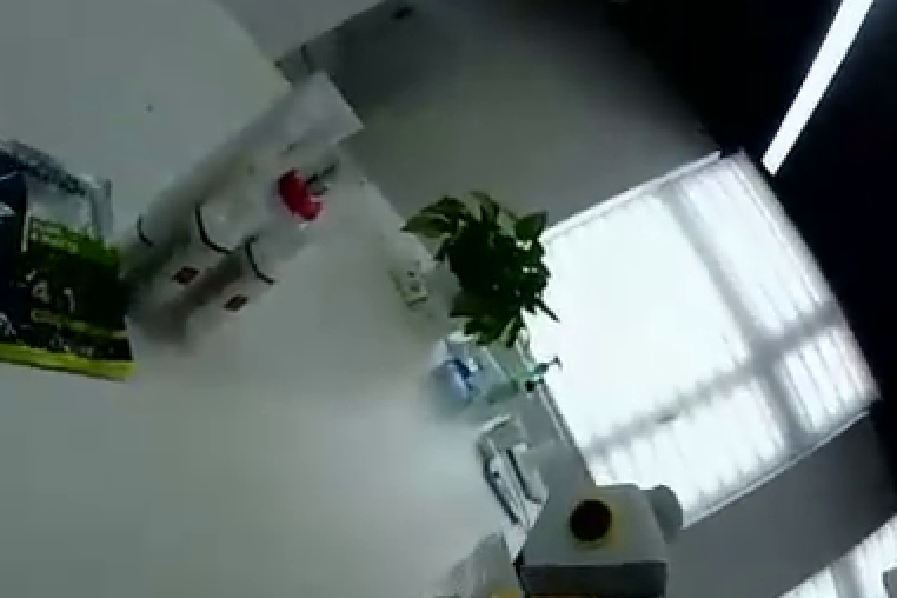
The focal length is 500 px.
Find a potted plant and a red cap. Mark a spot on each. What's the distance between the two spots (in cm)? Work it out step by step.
Potted plant: at (488, 246), depth ≈ 110.3 cm
Red cap: at (295, 196), depth ≈ 29.8 cm
Offset in the image plane ≈ 23.2 cm
Depth offset = 110.3 − 29.8 = 80.5 cm
Straight-line distance = √(offset in the image plane² + depth offset²) = √(23.2² + 80.5²) = 83.8 cm
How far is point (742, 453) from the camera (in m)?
2.283
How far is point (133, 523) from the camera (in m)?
0.204
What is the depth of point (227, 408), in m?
0.334
